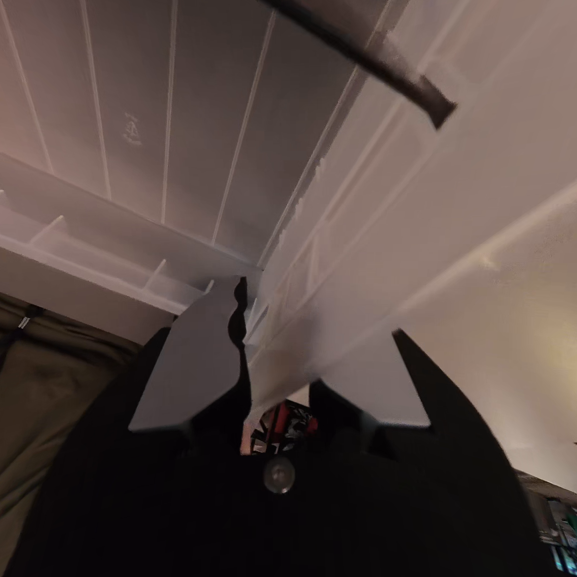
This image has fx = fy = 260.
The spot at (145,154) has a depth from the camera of 5.6in.
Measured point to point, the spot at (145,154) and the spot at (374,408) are 6.4in apart.
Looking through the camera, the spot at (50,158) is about 6.1in away.
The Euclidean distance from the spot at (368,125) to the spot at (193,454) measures 4.3in.
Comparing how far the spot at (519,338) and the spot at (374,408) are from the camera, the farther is the spot at (519,338).
